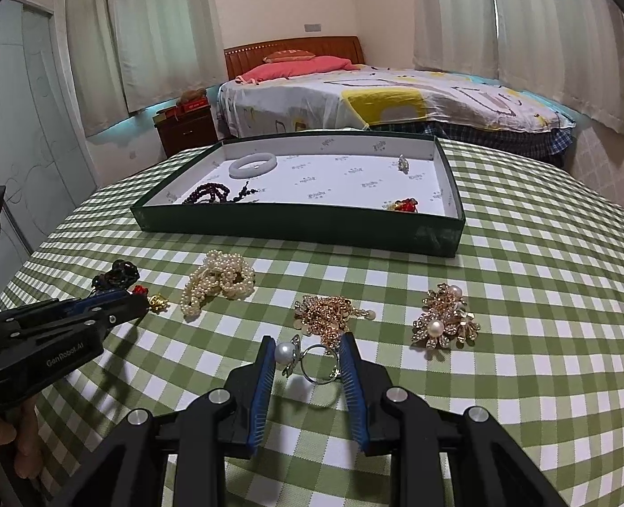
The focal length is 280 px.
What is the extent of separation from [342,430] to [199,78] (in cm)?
256.2

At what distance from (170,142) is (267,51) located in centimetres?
120.1

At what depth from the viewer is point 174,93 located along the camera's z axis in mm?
1841

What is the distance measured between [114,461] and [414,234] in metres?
0.201

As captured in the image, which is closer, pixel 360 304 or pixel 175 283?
pixel 360 304

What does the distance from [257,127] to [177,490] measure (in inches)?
51.49

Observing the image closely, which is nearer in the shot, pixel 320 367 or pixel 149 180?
pixel 320 367

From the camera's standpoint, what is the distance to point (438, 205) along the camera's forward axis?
243 millimetres

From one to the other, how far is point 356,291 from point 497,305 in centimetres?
9.8

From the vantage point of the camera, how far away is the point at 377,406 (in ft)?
0.222

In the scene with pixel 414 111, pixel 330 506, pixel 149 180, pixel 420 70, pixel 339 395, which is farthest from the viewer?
pixel 420 70

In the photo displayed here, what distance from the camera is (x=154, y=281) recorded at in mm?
210

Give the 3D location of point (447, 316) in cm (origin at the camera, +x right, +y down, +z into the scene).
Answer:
(7.3, 3.3, 13.2)

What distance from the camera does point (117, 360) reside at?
0.485 ft

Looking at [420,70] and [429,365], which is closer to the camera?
[429,365]

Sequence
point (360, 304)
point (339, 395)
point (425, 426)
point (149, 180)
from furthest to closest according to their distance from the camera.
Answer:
point (149, 180), point (360, 304), point (339, 395), point (425, 426)

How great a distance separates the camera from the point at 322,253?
210 mm

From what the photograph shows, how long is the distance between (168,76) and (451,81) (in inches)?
82.53

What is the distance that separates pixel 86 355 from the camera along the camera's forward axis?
9.3cm

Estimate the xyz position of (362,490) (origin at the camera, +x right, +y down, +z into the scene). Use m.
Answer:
(0.023, 0.101, 0.084)

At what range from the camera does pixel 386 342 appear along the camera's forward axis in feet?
0.471

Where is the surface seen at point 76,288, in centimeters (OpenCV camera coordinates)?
(-26.1, 3.2, 22.0)

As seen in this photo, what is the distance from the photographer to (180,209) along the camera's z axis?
0.237 meters
